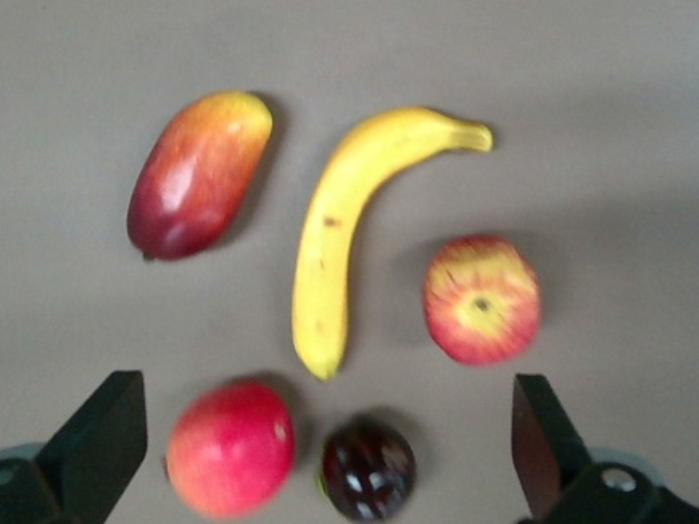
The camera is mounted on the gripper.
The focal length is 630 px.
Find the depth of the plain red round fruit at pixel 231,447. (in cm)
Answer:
36.8 cm
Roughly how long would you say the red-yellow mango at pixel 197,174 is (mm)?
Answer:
116 mm
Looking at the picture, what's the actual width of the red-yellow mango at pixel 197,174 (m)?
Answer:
0.062 m
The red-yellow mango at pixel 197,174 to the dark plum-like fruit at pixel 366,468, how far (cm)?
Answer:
20.2 cm
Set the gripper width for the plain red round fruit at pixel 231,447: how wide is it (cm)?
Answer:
8.0 cm
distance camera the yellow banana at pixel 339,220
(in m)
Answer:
0.378 m
